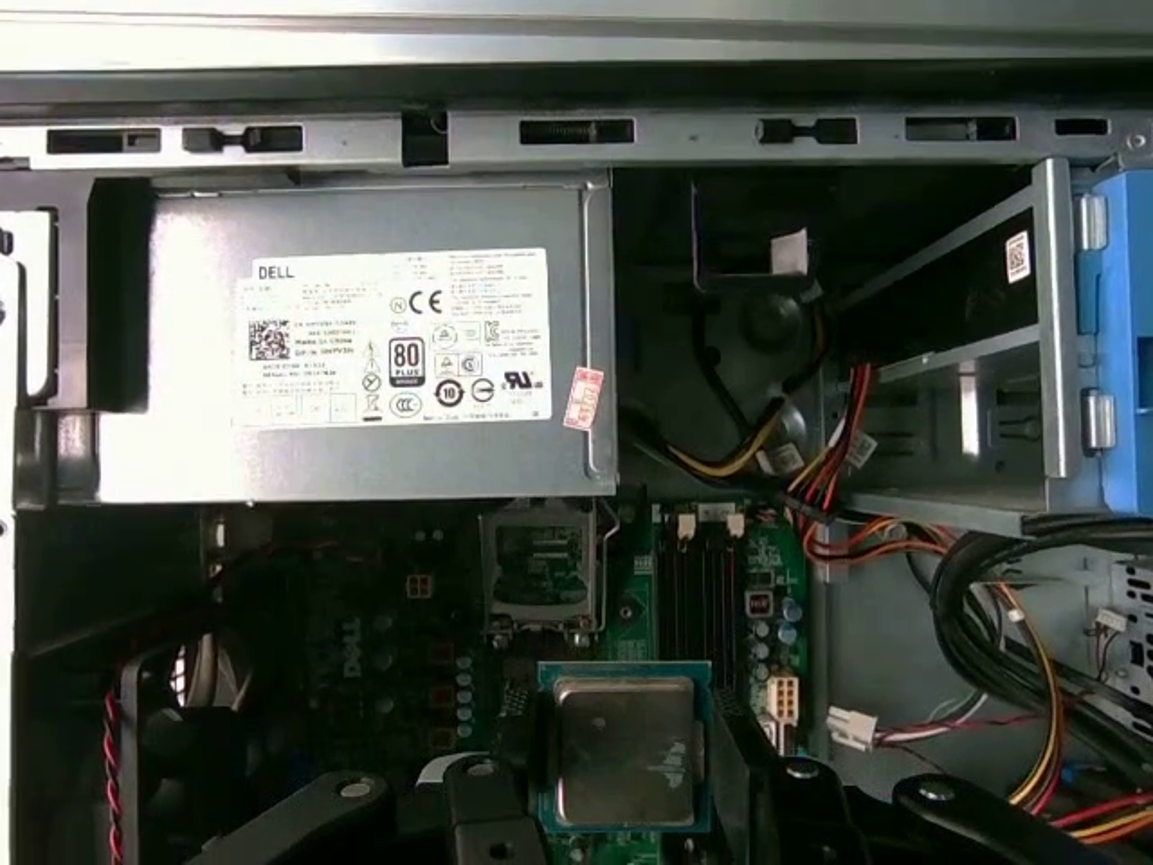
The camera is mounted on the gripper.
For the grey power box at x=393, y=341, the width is 8 cm.
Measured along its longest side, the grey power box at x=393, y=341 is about 11 cm.
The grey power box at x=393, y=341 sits 17 cm from the camera.
